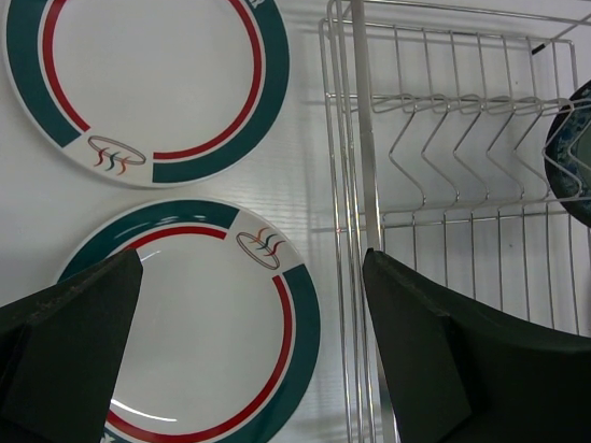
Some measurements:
Swinging the camera to the right, is the plate at (149,56) lost from view later or earlier than the middle of the current shot?
Earlier.
Splitting the photo down the middle, which half would be wrong to throw away if the part of the rack at (450,72) is needed, left or right?
Right.
If the right half of the photo were blacked out, could you still see the part of the rack at (450,72)?
No.
